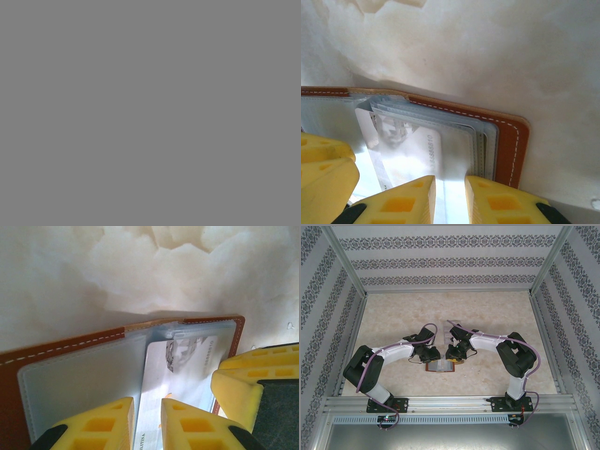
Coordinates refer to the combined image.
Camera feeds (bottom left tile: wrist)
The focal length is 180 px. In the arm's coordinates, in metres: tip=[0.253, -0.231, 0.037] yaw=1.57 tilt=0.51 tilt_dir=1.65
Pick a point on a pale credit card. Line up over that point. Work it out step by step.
Pale credit card: pixel (187, 366)
Spot straight below the gripper: (137, 392)
Offset right in the picture: about 0.035 m
Offset up in the picture: about 0.006 m
Picture right, in the arm's axes = (cos(yaw), sin(yaw)) = (cos(1.57), sin(1.57)) = (0.001, 1.000)
Picture up, in the arm's axes = (-sin(yaw), cos(yaw)) = (-1.000, 0.001)
Move = offset right * picture right + offset up * picture up = 0.035 * (0.001, 1.000) + 0.006 * (-1.000, 0.001) = (-0.006, 0.035) m
Target = tip + move = (0.253, -0.231) + (-0.006, 0.035) = (0.247, -0.196) m
Length of the move = sqrt((-0.006)^2 + 0.035^2) = 0.036 m
Already lined up (within 0.02 m)? 0.036 >= 0.02, so no
